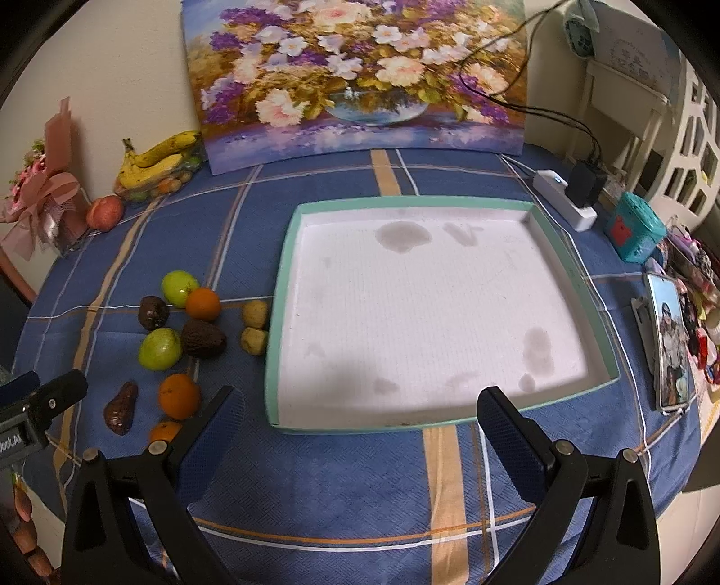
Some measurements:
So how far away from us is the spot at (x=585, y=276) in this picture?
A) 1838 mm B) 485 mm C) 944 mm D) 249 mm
D
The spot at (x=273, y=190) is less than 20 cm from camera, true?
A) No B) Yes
A
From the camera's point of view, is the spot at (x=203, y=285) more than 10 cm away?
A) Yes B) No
A
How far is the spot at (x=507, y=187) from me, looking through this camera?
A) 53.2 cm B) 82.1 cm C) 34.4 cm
C
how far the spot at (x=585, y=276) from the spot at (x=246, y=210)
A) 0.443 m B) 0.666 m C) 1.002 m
A
